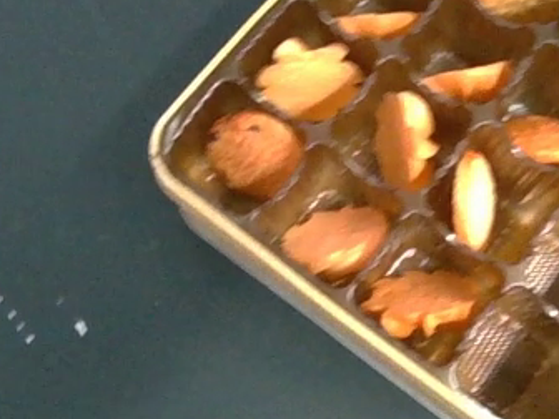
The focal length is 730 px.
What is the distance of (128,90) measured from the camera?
32.8 cm

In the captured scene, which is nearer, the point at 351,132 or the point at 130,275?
the point at 351,132

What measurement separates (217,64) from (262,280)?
0.272 feet

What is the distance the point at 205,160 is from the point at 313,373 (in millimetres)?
94

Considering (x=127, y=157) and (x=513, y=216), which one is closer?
(x=513, y=216)

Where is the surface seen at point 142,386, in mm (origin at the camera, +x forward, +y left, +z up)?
(292, 53, -70)

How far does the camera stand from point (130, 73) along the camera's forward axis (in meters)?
0.330

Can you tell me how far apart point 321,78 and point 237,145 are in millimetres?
41

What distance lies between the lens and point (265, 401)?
0.286m

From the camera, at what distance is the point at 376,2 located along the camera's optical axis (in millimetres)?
306

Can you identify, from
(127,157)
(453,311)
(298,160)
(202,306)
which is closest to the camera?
(453,311)

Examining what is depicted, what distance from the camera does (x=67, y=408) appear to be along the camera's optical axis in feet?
0.956

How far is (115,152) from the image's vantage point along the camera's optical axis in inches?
12.61

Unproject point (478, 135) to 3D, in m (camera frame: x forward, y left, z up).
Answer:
(0.261, -0.073, 0.027)

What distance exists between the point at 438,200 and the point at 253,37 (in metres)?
0.092

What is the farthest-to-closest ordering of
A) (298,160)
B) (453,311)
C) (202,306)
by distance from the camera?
(202,306) → (298,160) → (453,311)

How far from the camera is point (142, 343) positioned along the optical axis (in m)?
0.297

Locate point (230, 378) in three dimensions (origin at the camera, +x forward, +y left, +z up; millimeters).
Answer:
(290, 19, -67)

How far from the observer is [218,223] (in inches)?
9.79

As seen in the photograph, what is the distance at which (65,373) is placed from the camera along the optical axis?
0.295 metres

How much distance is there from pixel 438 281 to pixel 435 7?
0.349ft

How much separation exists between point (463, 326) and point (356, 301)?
0.126 feet

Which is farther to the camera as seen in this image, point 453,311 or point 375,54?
point 375,54
